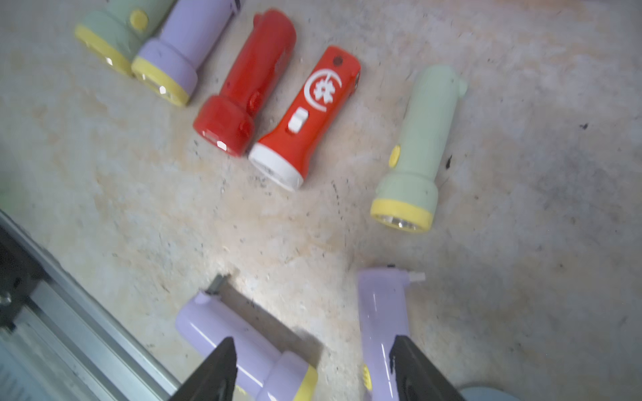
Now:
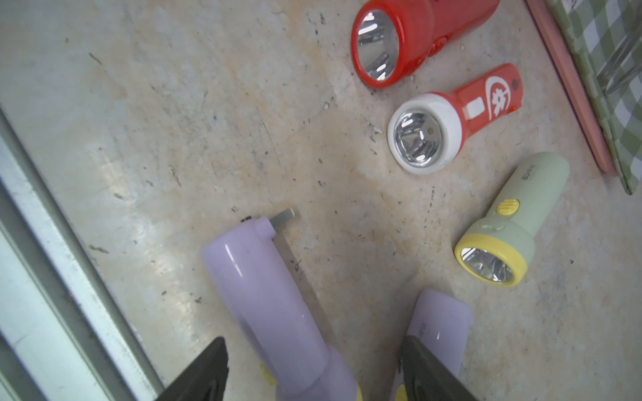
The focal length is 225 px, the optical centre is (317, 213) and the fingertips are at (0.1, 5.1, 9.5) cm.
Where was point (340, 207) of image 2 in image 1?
[263, 247]
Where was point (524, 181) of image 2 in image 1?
[404, 121]
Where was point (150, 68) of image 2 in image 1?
[134, 242]
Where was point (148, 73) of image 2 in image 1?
[134, 245]
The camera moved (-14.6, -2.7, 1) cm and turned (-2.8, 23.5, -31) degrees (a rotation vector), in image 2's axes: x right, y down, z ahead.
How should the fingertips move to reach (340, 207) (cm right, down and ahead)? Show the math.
Match in image 1: (263, 247)
Lens distortion: small
Without the rotation = (263, 247) rotated by (2.8, -23.5, 31) degrees = (143, 174)
Parallax in x = 143 - 340 = -197 px
Pixels from centre = 143 - 317 = -174 px
Depth = (focal length · move right - pixels from centre · move ahead) / parallax = (225 · (-14.6) - (-174) · 1) / (-197) = (-3285 - (-174)) / (-197) = -3111 / (-197) = 15.8 cm
Right of the camera = (x - centre x) · depth / focal length = (340 - 317) · 15.8 / 225 = 1.6 cm
Down from the camera = (y - centre y) · depth / focal length = (207 - 213) · 15.8 / 225 = -0.4 cm
Offset = (right, down, depth) - fingertips = (1.6, -0.4, 15.8) - (0.1, 5.1, 9.5) = (1.5, -5.5, 6.3) cm
If I closed now, would that point be between the fingertips? no
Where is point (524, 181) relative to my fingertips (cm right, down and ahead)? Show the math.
Match in image 1: (404, 121)
Lens distortion: small
Without the rotation = (404, 121) rotated by (2.8, -23.5, 31) degrees = (346, 149)
Parallax in x = 346 - 524 = -178 px
Pixels from centre = 346 - 317 = 29 px
Depth = (focal length · move right - pixels from centre · move ahead) / parallax = (225 · (-14.6) - 29 · 1) / (-178) = (-3285 - 29) / (-178) = -3314 / (-178) = 18.6 cm
Right of the camera ≈ 17.2 cm
Down from the camera ≈ -2.5 cm
Offset = (right, down, depth) - fingertips = (17.2, -2.5, 18.6) - (0.1, 5.1, 9.5) = (17.1, -7.6, 9.1) cm
If I closed now, would that point be between the fingertips? no
